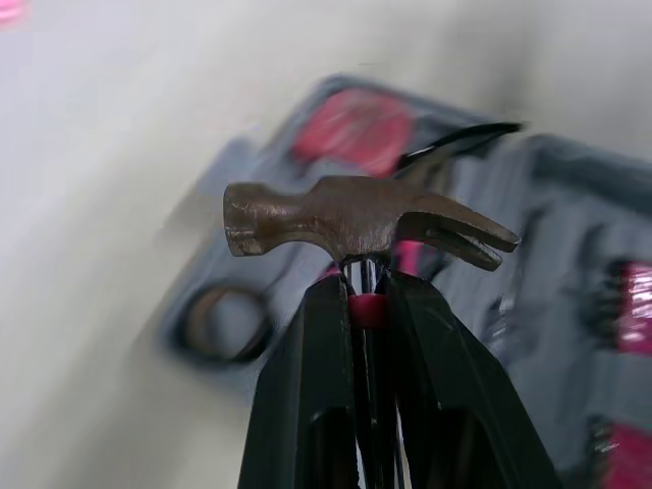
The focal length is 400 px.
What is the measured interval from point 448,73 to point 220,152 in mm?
165

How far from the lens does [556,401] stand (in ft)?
0.56

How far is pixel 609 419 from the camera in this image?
16.1 centimetres

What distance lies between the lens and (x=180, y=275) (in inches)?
7.92

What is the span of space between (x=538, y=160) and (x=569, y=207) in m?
0.03

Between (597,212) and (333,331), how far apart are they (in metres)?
0.20

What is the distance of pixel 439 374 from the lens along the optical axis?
0.06 metres

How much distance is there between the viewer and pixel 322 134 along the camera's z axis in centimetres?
22.8

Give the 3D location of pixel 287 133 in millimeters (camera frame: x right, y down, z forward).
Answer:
(-24, -67, 230)

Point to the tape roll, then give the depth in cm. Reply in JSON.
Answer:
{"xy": [219, 322], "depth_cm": 18.2}

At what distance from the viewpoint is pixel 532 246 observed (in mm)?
200

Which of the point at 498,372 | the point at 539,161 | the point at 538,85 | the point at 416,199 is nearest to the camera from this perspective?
the point at 498,372

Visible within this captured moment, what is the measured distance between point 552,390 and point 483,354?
5.28 inches

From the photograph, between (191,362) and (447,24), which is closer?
(191,362)

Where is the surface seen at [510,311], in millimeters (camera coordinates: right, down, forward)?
(85, 29, 186)

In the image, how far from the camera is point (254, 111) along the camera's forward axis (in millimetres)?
257

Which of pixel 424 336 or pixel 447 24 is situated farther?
pixel 447 24

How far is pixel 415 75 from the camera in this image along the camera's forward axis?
27.0 centimetres
